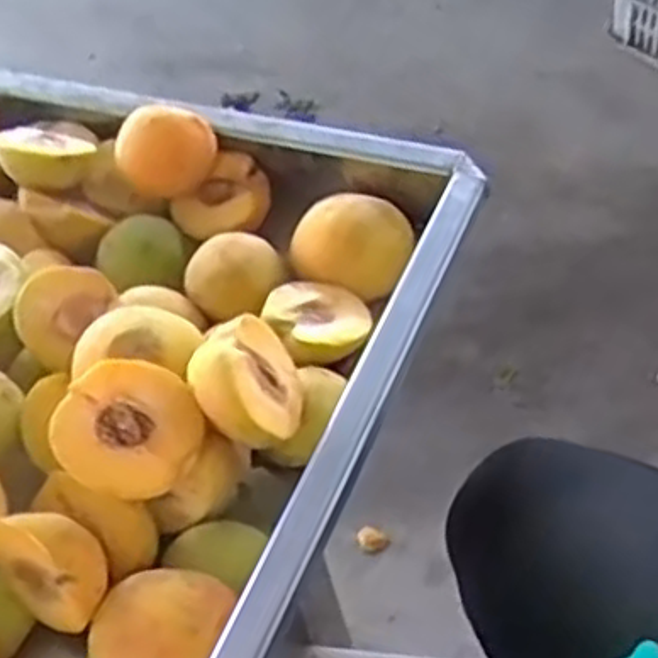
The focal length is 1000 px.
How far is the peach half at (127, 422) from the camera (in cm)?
48.0
